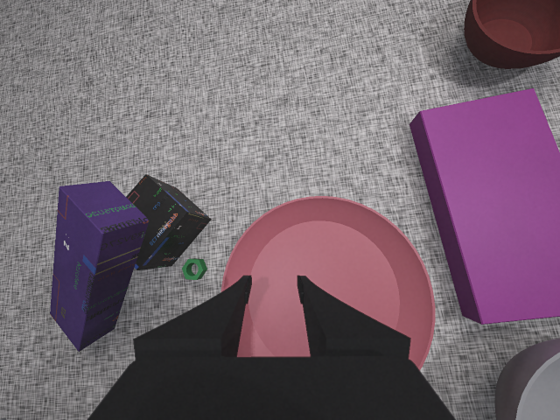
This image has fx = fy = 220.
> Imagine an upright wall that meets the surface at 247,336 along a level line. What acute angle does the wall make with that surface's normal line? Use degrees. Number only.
35
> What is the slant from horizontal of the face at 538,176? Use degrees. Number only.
0
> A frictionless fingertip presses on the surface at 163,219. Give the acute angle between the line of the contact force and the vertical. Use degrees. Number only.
0
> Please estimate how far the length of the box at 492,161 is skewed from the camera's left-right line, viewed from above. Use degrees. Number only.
82
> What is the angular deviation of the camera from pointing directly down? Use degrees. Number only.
12
